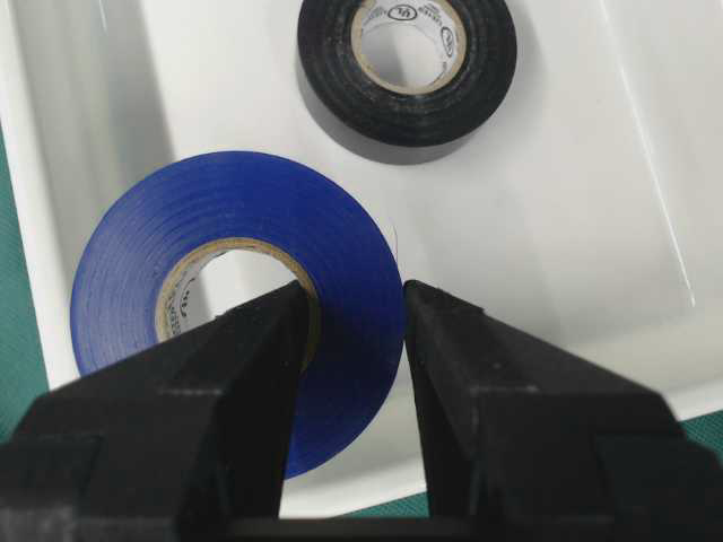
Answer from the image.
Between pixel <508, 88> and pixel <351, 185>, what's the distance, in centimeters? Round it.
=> 7 centimeters
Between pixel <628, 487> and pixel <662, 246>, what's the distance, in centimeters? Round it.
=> 20 centimeters
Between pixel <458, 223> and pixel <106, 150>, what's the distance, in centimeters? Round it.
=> 12 centimeters
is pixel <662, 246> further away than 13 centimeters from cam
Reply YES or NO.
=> YES
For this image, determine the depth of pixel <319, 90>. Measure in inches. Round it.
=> 9 inches
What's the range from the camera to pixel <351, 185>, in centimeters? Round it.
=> 24 centimeters
